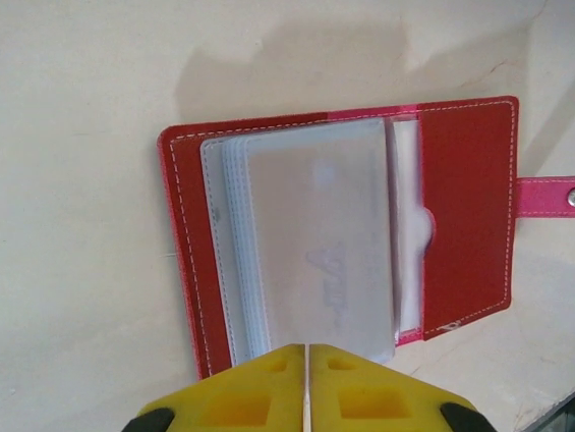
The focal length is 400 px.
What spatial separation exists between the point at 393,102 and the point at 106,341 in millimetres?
128

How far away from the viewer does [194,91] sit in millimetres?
116

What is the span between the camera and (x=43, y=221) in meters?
0.103

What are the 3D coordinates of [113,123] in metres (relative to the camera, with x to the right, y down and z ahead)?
(-0.046, -0.024, 0.107)

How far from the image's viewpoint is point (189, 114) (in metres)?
0.116

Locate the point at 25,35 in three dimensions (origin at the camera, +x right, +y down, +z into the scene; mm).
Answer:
(-61, -42, 95)

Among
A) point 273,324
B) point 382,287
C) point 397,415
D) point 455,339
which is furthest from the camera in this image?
point 455,339

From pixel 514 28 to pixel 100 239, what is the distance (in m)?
0.199

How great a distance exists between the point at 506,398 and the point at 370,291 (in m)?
0.162

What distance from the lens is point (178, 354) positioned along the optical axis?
12.7 centimetres

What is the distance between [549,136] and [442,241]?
105 mm

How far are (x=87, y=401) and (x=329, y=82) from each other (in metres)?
0.125

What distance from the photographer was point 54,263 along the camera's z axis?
0.105 m

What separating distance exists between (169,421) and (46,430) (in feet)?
0.245

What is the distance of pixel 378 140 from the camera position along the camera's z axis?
137mm

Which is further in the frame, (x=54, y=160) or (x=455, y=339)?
(x=455, y=339)

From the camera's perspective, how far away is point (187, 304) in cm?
11.8

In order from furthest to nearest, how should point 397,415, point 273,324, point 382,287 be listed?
point 382,287
point 273,324
point 397,415

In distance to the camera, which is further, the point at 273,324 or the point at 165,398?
the point at 273,324

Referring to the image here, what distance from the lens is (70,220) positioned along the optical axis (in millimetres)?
106

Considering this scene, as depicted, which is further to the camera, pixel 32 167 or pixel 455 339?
pixel 455 339

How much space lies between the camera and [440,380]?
0.201 meters

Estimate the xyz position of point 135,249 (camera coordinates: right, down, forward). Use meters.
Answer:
(-0.043, 0.009, 0.115)
